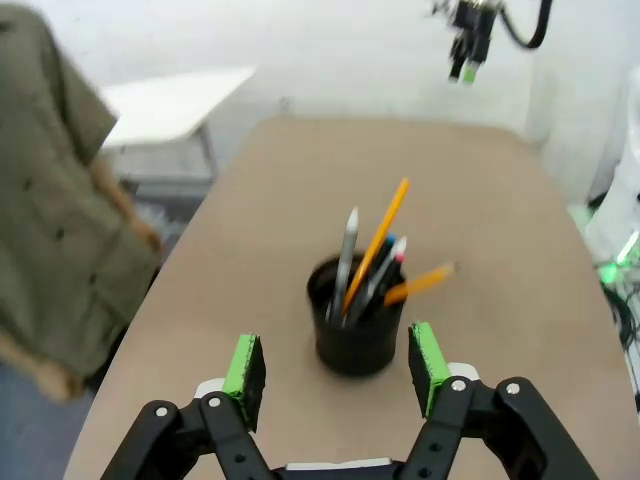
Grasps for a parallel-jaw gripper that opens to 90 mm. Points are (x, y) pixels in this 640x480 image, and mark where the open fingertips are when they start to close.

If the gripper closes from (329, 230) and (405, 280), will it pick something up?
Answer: Yes

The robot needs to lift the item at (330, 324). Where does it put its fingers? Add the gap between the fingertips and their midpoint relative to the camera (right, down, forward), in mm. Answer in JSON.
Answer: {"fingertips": [[333, 240], [414, 296]], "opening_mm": 90, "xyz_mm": [43, 18, 296]}

